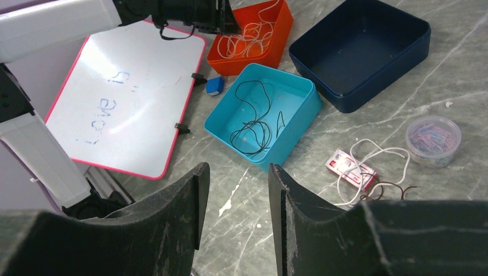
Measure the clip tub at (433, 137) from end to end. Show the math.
True size ~ 6.9 cm
Opposite edges: (420, 164), (443, 117)
Apparent size = sqrt((443 - 420)**2 + (164 - 117)**2) = 52 px
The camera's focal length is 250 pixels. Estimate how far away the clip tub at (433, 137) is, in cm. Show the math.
Depth = focal length * true size / apparent size = 250 * 6.9 / 52 = 33.2 cm
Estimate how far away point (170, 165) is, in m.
0.619
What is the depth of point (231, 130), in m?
0.569
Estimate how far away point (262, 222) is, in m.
0.439
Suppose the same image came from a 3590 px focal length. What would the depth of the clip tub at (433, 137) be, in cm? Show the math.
Depth = focal length * true size / apparent size = 3590 * 6.9 / 52 = 476.4 cm
